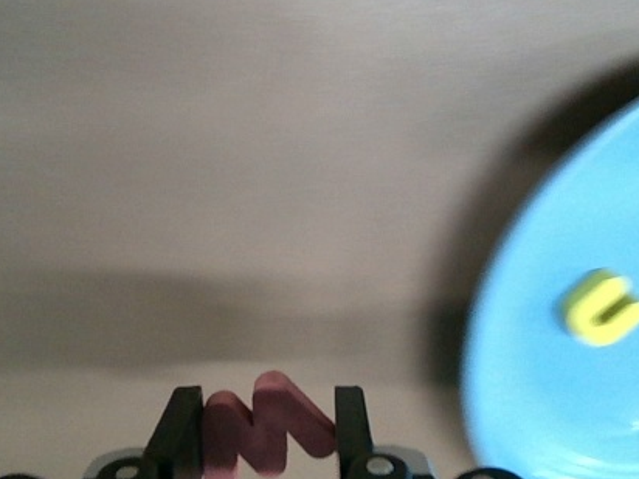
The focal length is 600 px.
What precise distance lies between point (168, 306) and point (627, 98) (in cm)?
16.6

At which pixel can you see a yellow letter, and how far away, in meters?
(602,307), 0.213 meters

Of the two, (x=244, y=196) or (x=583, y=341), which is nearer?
(x=244, y=196)

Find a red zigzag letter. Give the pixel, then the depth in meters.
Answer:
[265,431], 0.147 meters

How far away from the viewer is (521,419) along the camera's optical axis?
0.233 metres

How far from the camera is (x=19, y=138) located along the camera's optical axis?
0.564ft

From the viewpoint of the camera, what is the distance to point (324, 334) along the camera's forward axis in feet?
0.702

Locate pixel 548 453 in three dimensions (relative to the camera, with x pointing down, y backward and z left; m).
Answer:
(0.083, -0.241, -0.089)

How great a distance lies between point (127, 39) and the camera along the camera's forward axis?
0.165 meters

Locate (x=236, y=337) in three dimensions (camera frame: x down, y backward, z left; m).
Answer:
(0.033, -0.210, 0.029)

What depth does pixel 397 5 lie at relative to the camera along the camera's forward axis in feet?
0.566

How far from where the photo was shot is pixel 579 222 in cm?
20.5

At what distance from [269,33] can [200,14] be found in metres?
0.020

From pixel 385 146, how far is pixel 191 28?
0.226 ft

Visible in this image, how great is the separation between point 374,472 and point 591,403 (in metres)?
0.155

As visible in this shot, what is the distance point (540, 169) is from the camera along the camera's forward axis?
0.656 ft

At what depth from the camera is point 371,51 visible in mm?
177

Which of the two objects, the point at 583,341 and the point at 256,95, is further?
the point at 583,341

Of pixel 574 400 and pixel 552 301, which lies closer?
pixel 552 301
